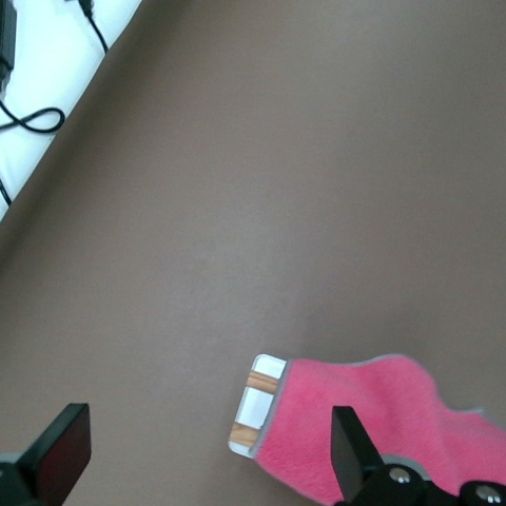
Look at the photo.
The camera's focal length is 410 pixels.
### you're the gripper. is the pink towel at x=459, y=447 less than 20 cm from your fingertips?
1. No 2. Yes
1.

